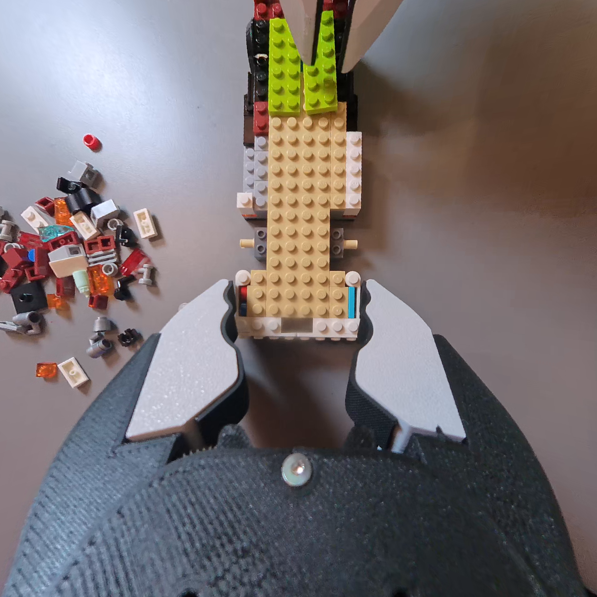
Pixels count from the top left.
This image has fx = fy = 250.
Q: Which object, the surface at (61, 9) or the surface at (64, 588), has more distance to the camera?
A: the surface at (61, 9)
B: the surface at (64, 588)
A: A
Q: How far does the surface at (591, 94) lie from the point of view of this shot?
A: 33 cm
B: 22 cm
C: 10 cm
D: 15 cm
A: D
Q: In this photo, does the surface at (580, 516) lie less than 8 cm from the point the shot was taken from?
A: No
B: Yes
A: A
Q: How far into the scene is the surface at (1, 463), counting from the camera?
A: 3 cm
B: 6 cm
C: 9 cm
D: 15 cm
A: D
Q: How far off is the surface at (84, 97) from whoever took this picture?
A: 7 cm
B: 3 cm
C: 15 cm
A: C
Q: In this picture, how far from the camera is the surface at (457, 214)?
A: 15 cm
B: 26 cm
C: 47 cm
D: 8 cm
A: A
